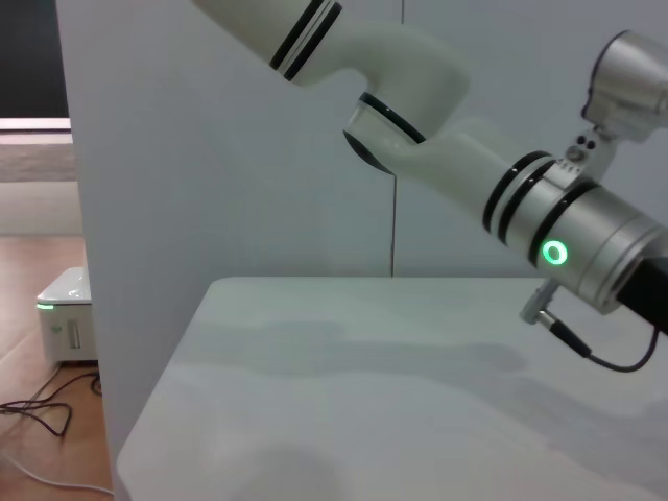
Q: So is point [217, 187] further from the camera than 33 centimetres, would you say?
(A) Yes
(B) No
A: (A)
Q: Estimate the distance between the camera and the small white box at [64, 313].
(A) 552.2 centimetres
(B) 337.5 centimetres
(C) 206.2 centimetres
A: (C)
Q: Under 40 centimetres from the camera, point [194, 43]?
(A) Yes
(B) No
A: (B)
Q: How far does the camera sit from point [550, 247]?
(A) 38.7 centimetres
(B) 82.7 centimetres
A: (A)
Q: point [116, 16] or point [174, 329] nearer to camera
(A) point [174, 329]
(B) point [116, 16]
A: (B)
Q: Given 200 centimetres, is point [177, 154] nearer the camera than that?
(A) Yes
(B) No
A: (A)
Q: How far is the small white box at [64, 313] to point [114, 409]?
(A) 64.0 centimetres
(B) 132.0 centimetres
A: (B)
Q: is the camera less than 50 centimetres away from point [114, 409]
(A) No
(B) Yes
A: (A)
